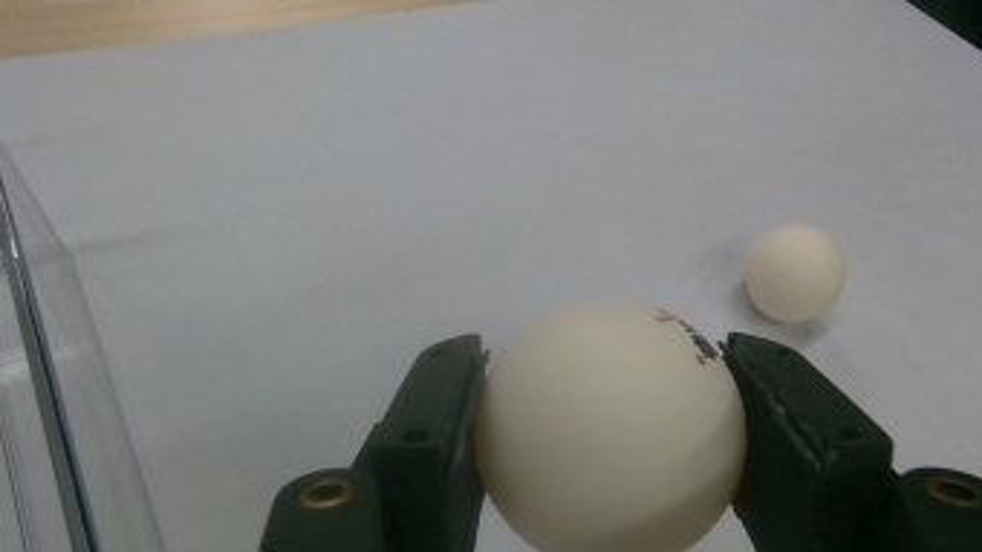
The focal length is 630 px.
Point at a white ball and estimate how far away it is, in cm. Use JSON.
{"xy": [795, 255], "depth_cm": 23.6}
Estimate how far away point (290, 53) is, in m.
0.304
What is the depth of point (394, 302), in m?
0.229
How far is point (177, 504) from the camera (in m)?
0.174
